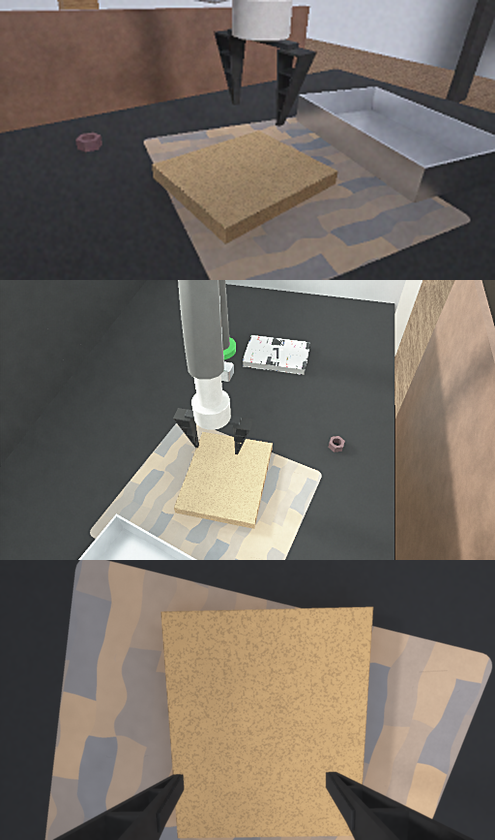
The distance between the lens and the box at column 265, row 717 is 222 millimeters.
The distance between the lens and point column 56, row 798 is 261 millimeters.
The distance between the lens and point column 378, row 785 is 256 millimeters.
